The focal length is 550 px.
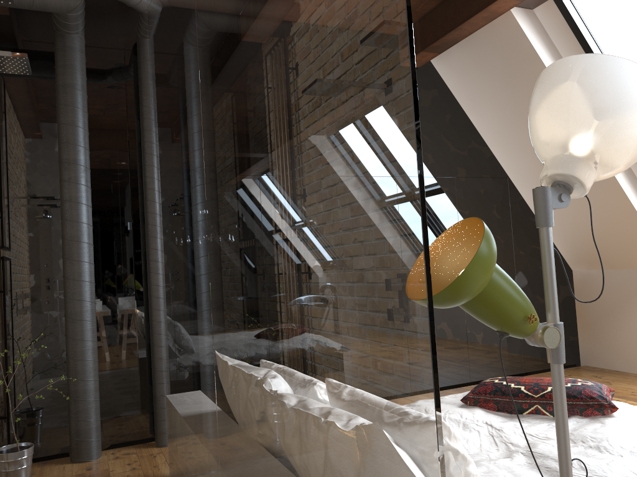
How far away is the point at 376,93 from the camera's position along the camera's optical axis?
2.88ft

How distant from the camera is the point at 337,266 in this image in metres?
1.03

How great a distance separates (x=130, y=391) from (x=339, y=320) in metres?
3.50

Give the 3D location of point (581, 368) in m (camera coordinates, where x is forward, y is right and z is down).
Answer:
(5.66, 2.70, 1.34)

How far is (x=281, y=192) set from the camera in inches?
51.3

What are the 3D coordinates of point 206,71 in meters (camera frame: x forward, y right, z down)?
(1.99, -0.40, -0.60)

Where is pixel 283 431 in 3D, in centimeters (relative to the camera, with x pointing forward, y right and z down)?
(135, -8, 47)

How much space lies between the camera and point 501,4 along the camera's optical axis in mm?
4084

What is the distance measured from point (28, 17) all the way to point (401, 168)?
4.15m

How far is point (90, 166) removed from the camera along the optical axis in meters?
4.08

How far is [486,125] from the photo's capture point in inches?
213

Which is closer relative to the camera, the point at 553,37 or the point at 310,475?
the point at 310,475

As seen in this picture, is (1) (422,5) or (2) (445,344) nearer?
(1) (422,5)

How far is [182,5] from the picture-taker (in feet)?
7.74

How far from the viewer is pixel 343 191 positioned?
100 centimetres

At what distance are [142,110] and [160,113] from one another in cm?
106

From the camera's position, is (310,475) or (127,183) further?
(127,183)

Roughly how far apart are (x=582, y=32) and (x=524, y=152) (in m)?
1.26

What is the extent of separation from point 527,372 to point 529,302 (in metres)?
5.06

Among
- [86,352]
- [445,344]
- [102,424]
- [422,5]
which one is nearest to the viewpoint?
[86,352]

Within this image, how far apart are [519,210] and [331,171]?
5.06 meters

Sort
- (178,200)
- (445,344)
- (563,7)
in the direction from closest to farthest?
(178,200)
(563,7)
(445,344)

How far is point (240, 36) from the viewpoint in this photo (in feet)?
5.16
